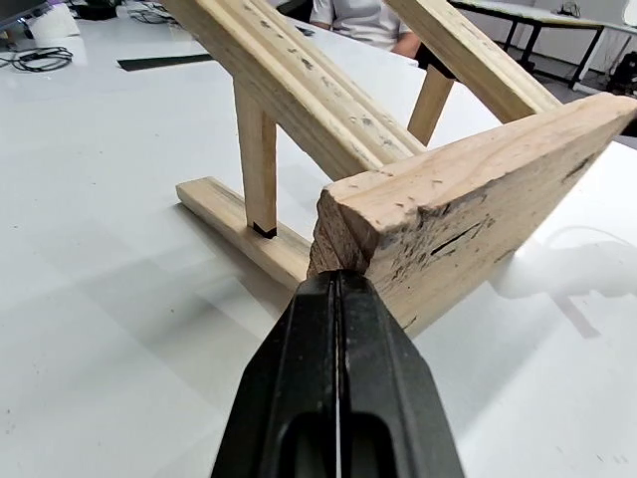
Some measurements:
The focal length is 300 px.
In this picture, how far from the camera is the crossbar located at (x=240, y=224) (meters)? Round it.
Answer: The depth is 0.24 meters.
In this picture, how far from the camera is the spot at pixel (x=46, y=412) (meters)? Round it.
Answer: The depth is 0.15 meters.
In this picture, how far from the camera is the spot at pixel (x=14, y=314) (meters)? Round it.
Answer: The depth is 0.19 meters.
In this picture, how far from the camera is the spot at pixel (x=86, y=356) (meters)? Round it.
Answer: The depth is 0.17 meters.
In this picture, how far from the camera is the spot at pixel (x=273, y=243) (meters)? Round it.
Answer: The depth is 0.23 meters.
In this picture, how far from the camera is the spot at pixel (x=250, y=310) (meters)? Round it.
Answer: The depth is 0.21 meters.
